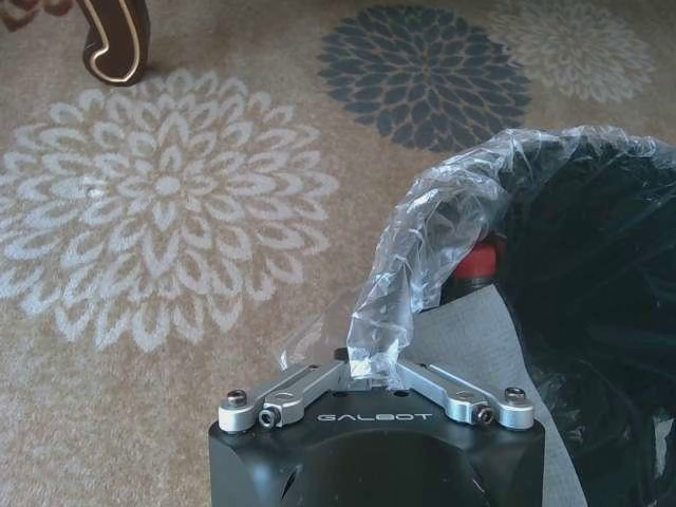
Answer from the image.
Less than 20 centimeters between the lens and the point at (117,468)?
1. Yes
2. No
2.
